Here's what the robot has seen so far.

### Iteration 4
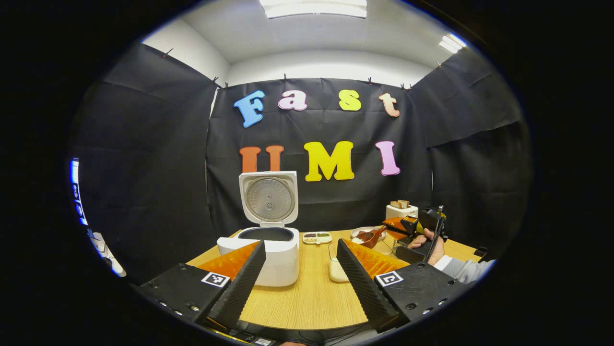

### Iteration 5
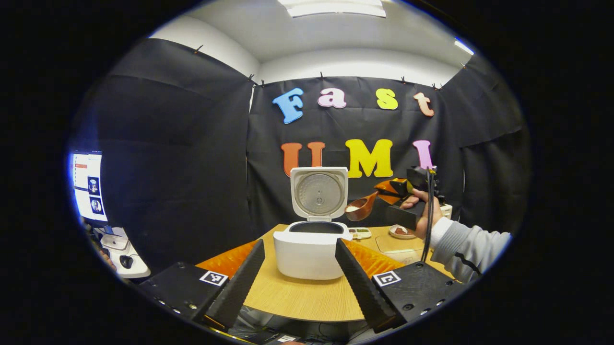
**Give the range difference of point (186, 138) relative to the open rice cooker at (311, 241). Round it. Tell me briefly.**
Roughly 0.28 m farther from the camera.

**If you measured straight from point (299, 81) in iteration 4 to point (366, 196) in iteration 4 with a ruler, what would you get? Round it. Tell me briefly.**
1.15 m

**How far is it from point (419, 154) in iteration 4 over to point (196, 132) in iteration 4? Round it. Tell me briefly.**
About 1.62 m.

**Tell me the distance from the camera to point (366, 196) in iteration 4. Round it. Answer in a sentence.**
It's about 0.98 m away.

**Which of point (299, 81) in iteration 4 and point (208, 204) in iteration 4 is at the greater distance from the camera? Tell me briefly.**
Probably point (299, 81) in iteration 4.

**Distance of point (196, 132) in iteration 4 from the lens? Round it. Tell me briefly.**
Somewhere near 0.81 m.

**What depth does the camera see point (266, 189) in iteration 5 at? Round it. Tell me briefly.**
1.04 m from the camera.

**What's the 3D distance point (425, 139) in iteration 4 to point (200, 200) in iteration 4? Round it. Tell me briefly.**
approx 1.75 m

